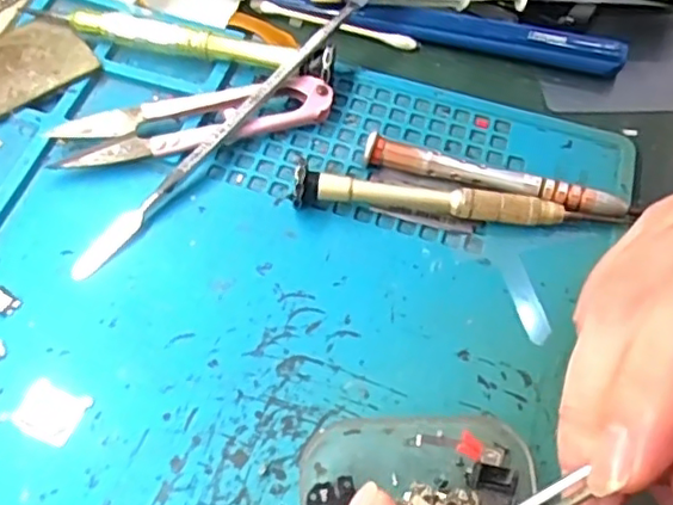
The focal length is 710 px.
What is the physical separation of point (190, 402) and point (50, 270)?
6.6cm

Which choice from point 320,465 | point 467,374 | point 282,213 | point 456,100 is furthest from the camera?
point 456,100

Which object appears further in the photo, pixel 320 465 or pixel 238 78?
pixel 238 78

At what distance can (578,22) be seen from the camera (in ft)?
1.015

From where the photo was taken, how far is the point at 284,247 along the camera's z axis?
9.57 inches

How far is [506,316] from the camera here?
23.4 centimetres

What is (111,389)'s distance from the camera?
0.215 m

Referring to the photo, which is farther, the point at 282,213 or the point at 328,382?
the point at 282,213

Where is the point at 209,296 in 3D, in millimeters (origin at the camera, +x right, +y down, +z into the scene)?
(-42, 14, 232)

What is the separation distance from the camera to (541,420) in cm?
21.8

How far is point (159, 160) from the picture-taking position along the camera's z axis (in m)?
0.255

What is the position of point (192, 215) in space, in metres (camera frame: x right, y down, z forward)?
(-0.050, -0.013, 0.247)

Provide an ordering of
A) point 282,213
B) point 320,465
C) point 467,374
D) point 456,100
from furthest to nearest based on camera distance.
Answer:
1. point 456,100
2. point 282,213
3. point 467,374
4. point 320,465

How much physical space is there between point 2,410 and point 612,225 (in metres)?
0.207

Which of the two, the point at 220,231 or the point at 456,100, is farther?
the point at 456,100

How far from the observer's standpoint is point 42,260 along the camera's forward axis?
23.5 cm

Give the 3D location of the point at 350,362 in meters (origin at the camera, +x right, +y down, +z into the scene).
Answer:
(0.004, 0.035, 0.224)

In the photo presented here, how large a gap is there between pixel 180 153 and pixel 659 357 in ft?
0.569

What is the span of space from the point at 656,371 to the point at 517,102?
0.533 feet

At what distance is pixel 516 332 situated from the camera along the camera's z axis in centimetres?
23.1

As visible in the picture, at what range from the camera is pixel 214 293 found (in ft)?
0.764

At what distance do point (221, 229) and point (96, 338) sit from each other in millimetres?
54

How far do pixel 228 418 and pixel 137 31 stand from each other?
0.154 m
